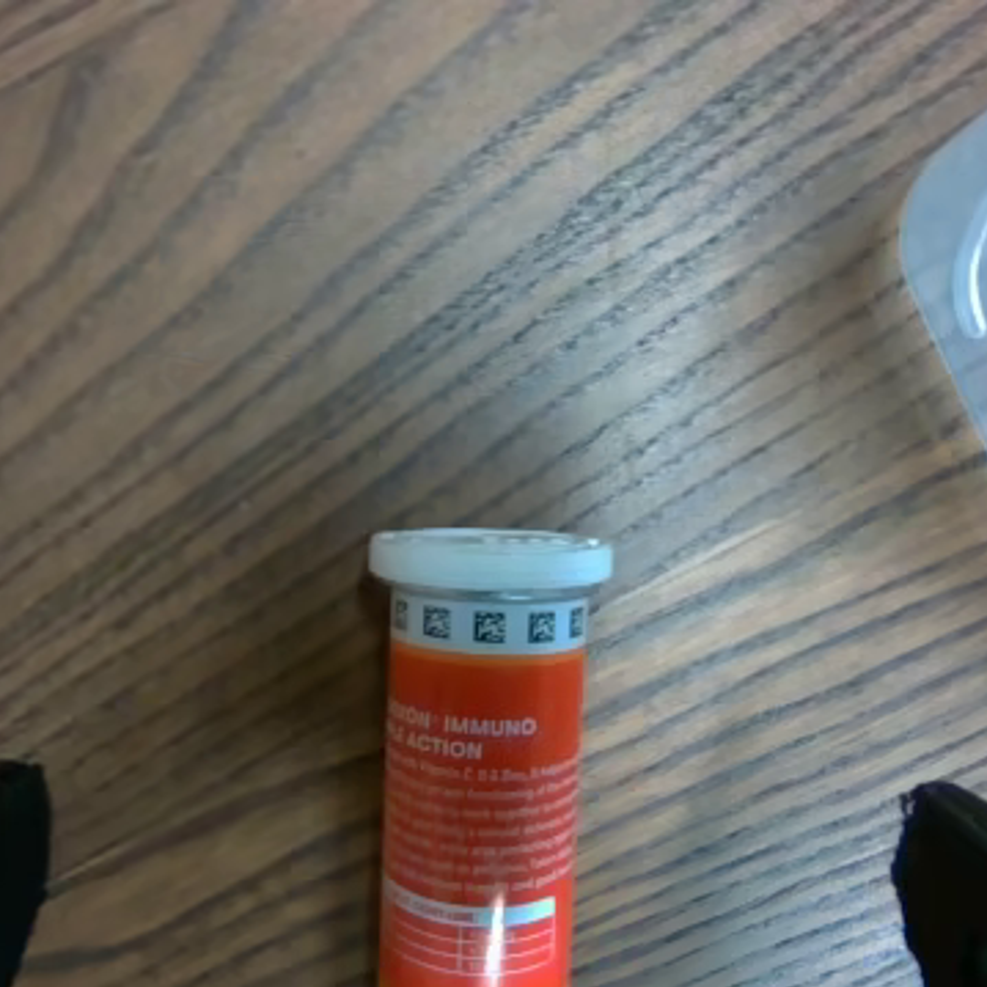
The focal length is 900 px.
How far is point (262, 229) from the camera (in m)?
0.15
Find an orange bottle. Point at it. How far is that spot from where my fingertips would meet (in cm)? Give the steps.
Where the fingertips would meet: pixel (462, 814), depth ≈ 9.5 cm
Orange bottle: pixel (496, 586), depth ≈ 11.4 cm
Forward = object depth − fingertip depth = 11.4 − 9.5 = 1.9 cm
Right of the fingertips ≈ 0.4 cm
Down from the fingertips ≈ -2.2 cm
Distance = √(forward² + right² + down²) = √(1.9² + 0.4² + (-2.2)²) = 2.9 cm
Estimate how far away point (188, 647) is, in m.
0.15
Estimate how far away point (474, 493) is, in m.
0.14
